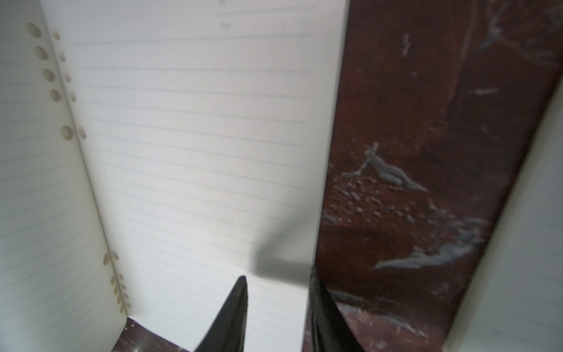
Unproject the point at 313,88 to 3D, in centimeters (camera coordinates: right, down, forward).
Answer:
(1.3, -2.8, 7.0)

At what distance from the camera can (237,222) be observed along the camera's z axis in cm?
9.9

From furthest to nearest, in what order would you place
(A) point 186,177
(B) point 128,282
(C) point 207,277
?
(B) point 128,282 > (C) point 207,277 > (A) point 186,177

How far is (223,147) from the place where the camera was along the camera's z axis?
3.39 inches

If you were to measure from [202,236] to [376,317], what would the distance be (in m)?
0.092

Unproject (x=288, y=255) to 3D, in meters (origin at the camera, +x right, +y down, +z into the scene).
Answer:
(0.005, 0.037, 0.096)

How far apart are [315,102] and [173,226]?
97 mm

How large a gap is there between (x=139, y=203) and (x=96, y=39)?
0.077 metres

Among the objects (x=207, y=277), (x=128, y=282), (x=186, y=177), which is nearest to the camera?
(x=186, y=177)

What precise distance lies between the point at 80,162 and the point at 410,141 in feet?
0.560

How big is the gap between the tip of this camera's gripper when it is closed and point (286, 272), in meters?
0.007

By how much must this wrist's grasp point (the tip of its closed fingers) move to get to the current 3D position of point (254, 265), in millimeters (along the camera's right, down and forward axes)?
(-13, -5, 10)

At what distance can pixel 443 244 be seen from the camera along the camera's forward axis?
7.1 centimetres

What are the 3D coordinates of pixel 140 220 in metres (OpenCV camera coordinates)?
(-0.082, 0.027, 0.119)

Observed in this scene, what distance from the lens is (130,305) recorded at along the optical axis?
0.161m

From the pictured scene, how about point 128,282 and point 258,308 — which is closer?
point 258,308

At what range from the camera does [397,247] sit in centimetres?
7.7

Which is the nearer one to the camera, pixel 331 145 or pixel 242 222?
pixel 331 145

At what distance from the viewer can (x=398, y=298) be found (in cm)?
8.3

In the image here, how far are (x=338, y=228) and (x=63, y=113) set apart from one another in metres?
0.154

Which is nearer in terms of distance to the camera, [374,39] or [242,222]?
[374,39]

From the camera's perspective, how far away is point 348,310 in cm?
9.3

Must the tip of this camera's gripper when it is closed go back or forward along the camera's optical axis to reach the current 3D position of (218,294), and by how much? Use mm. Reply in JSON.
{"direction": "forward", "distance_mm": 25}

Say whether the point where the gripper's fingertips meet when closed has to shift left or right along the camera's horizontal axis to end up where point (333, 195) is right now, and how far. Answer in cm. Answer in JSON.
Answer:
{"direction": "right", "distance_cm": 2.2}

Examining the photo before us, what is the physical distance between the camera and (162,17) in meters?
0.075

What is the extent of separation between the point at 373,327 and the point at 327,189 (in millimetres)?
66

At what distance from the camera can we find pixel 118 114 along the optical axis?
9.8 centimetres
